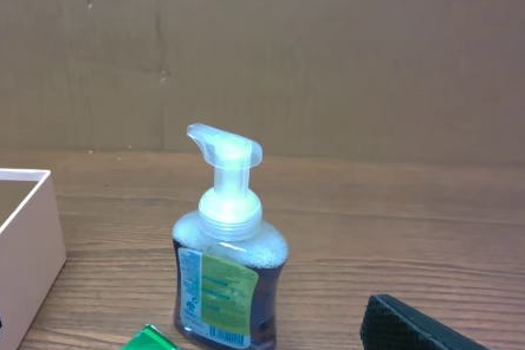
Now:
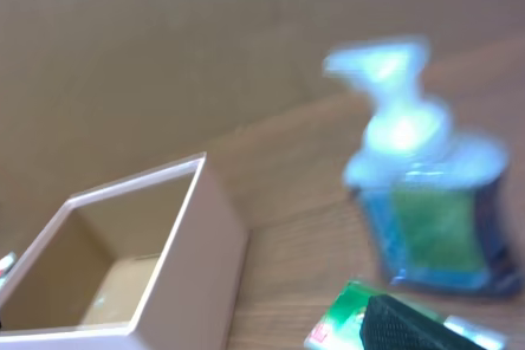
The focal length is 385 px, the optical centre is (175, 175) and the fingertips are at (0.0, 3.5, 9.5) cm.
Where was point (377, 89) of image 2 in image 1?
[221, 167]
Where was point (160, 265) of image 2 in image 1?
out of view
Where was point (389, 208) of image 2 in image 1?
[199, 268]
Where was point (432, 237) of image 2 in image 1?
[222, 300]
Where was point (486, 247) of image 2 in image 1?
[254, 318]
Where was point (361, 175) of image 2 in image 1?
[187, 233]
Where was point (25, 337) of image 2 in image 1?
out of view
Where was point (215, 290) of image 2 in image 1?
[17, 307]
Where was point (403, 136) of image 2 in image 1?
[228, 212]
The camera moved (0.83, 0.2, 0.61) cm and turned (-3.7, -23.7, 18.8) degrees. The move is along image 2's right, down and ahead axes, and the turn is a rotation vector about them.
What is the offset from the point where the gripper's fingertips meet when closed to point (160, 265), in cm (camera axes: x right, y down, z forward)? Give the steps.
Same point in image 1: out of view, so can't triangulate
Depth ≈ 25.6 cm
Right of the camera = (x − centre x) × depth ÷ focal length = (160 − 175) × 25.6 ÷ 385 = -1.0 cm
Down from the camera = (y − centre y) × depth ÷ focal length = (265 − 175) × 25.6 ÷ 385 = 6.0 cm
Offset = (right, down, depth) − fingertips = (-1.0, 6.0, 25.6) − (0.0, 3.5, 9.5) = (-1.0, 2.5, 16.1) cm
Between the fingers? no
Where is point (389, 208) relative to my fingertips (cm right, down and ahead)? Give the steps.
Same point in image 1: (199, 268)
Lens distortion: small, but the point shifts too little to triangulate reliably
Depth ≈ 23.1 cm
Right of the camera ≈ 13.0 cm
Down from the camera ≈ 2.0 cm
Offset = (right, down, depth) − fingertips = (13.0, 2.0, 23.1) − (0.0, 3.5, 9.5) = (13.0, -1.5, 13.6) cm
Between the fingers? no
